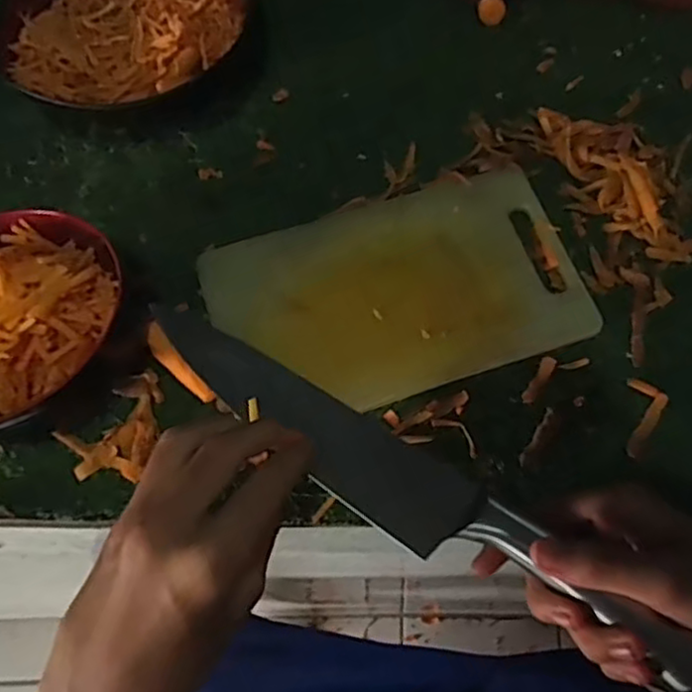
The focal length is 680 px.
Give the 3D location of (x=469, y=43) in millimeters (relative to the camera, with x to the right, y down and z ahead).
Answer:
(108, -257, 571)

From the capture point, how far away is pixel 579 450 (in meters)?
0.40

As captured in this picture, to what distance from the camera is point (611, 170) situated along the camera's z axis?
0.49 m

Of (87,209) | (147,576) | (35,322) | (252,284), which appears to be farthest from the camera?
(87,209)

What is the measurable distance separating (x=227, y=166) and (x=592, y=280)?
11.24 inches

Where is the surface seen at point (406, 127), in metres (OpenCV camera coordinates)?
(0.051, -0.172, 0.535)

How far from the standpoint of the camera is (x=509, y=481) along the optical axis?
40.1cm

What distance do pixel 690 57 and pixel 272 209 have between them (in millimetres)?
380

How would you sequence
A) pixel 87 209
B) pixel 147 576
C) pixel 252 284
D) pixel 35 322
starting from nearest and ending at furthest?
pixel 147 576 < pixel 35 322 < pixel 252 284 < pixel 87 209

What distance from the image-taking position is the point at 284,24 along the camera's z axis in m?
0.60

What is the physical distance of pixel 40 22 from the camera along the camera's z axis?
1.748 feet

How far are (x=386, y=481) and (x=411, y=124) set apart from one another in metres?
0.33

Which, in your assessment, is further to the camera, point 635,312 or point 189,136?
point 189,136

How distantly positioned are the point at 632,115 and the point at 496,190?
139mm

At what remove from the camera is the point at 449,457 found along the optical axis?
1.350 feet

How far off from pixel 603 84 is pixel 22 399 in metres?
0.49

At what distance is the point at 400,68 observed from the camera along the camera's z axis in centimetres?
56.2

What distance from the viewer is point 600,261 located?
463 mm

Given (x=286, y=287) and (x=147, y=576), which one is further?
(x=286, y=287)

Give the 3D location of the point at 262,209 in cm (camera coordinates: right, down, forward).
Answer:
(-5.8, -9.9, 51.0)

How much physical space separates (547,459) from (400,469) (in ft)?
0.42

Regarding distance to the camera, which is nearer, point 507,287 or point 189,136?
point 507,287

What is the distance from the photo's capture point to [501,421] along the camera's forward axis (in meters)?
0.42
